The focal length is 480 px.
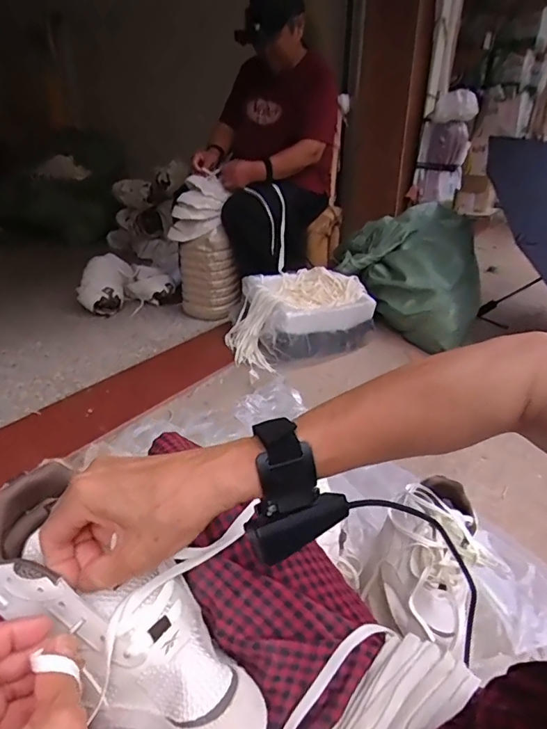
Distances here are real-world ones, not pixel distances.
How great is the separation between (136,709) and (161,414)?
81.3 cm

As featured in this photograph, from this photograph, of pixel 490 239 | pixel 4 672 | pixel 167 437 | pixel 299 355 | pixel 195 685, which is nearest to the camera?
pixel 4 672

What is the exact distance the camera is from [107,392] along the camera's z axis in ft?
3.97

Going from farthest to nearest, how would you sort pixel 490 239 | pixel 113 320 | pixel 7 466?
pixel 490 239, pixel 113 320, pixel 7 466

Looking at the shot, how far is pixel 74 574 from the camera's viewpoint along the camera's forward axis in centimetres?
32.5

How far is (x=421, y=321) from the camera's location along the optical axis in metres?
1.50

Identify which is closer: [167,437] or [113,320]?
[167,437]

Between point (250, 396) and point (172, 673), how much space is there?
0.85 m

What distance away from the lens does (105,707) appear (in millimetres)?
313

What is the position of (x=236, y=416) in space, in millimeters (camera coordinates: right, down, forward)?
(-86, 120, 1118)

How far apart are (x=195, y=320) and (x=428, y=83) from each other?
1138 millimetres

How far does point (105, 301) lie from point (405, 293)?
97.1 centimetres

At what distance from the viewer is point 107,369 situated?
4.352 ft

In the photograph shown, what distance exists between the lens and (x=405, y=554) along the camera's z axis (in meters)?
0.71

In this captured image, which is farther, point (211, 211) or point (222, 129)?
point (222, 129)

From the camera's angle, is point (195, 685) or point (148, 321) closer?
point (195, 685)

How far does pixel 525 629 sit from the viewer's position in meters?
0.75

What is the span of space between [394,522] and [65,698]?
57.1 centimetres

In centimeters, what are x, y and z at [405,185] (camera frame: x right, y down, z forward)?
(51.1, -69.5, 186.8)

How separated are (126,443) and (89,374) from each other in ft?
1.23

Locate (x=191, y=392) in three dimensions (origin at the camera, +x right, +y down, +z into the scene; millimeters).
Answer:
(-214, 74, 1260)

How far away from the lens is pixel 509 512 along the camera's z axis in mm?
1024

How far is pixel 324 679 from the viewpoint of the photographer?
34.1cm
